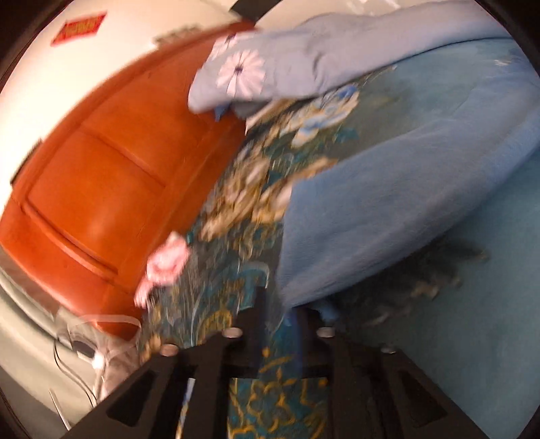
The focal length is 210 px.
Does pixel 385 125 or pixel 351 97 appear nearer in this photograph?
pixel 385 125

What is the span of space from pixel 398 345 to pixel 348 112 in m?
0.315

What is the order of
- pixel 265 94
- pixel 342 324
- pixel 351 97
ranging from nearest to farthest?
1. pixel 342 324
2. pixel 351 97
3. pixel 265 94

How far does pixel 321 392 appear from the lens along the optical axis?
0.094m

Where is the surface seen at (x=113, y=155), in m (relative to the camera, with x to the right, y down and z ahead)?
(-0.409, -0.216, 0.389)

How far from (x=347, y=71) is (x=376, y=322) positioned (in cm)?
46.1

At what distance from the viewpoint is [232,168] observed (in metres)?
0.533

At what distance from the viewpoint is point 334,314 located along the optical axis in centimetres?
12.3

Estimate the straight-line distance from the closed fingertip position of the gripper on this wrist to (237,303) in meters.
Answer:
0.085

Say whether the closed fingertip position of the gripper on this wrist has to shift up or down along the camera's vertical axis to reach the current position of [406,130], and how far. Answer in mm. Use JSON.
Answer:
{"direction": "up", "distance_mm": 144}

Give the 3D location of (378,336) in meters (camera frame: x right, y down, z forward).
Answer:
(0.057, 0.052, 0.094)

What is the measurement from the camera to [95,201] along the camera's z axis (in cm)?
35.8

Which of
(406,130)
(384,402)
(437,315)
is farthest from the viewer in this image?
(406,130)

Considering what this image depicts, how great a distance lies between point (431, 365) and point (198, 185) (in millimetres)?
598

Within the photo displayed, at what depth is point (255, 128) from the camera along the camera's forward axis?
2.022 ft

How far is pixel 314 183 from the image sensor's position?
15.5cm

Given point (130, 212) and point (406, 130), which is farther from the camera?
point (130, 212)

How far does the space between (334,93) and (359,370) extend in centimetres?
47.0

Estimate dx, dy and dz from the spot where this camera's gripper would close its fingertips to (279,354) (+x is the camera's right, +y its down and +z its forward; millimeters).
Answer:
(5, 47, 2)

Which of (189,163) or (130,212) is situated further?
(189,163)

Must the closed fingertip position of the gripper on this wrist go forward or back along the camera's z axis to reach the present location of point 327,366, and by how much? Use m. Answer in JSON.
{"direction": "back", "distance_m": 0.065}

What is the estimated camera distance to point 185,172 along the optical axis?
0.525 meters

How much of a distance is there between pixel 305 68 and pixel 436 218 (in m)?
0.469

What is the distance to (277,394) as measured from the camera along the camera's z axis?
111 mm

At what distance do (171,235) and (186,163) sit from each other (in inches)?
8.25

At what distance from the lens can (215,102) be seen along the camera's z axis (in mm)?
458

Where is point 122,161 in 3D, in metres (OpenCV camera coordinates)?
(-0.386, -0.197, 0.405)
